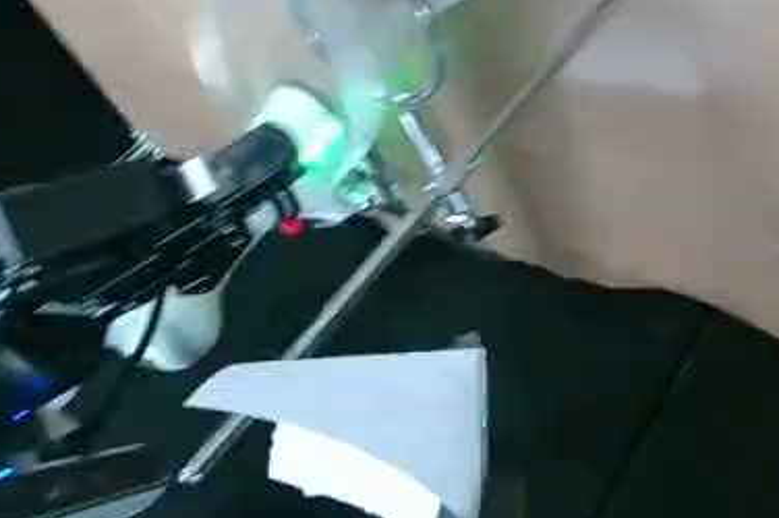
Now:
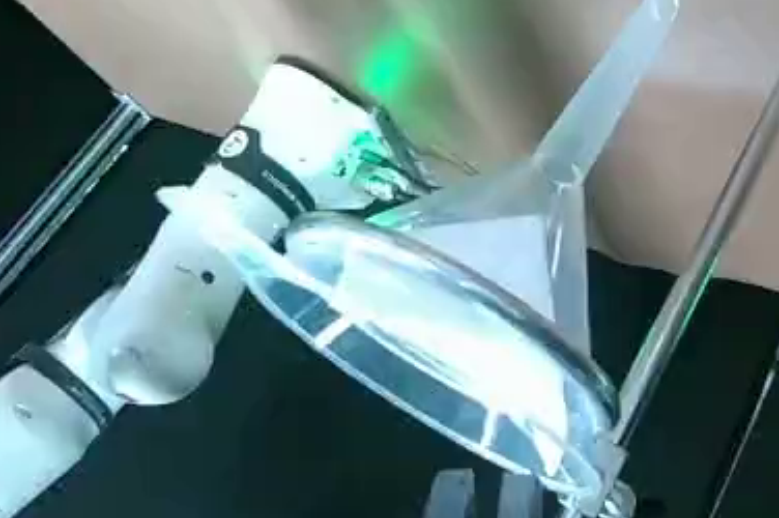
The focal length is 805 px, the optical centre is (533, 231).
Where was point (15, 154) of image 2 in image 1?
[37, 172]
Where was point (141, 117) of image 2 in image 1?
[156, 152]
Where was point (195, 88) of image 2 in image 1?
[208, 119]
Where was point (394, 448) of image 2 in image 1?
hidden
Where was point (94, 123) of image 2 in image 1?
[111, 155]
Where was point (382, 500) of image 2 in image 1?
hidden
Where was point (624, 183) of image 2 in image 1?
[557, 189]
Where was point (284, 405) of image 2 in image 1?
hidden
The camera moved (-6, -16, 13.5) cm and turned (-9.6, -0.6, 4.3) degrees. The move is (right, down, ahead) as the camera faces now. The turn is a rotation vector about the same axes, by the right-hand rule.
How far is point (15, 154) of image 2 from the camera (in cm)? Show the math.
Same point in image 1: (37, 172)
Lens distortion: small
With the camera's turn undone = (37, 172) rotated by (9.6, 0.6, -4.3) degrees = (29, 73)
Shift in y = 73 − 154 = -81 px
Pixels from centre = 73 − 231 = -158 px
Depth = (focal length × move down − pixels from centre × move ahead) ÷ shift = (805 × (-16) − (-158) × 13.5) ÷ (-81) = (-12880 − (-2133)) ÷ (-81) = -10747 ÷ (-81) = 132.7 cm
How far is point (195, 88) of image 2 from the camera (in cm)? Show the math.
Same point in image 1: (208, 119)
Lens distortion: small
With the camera's turn undone = (208, 119) rotated by (9.6, 0.6, -4.3) degrees = (193, 3)
Shift in y = 3 − 88 = -85 px
Pixels from centre = 3 − 231 = -228 px
Depth = (focal length × move down − pixels from centre × move ahead) ÷ shift = (805 × (-16) − (-228) × 13.5) ÷ (-85) = (-12880 − (-3078)) ÷ (-85) = -9802 ÷ (-85) = 115.3 cm
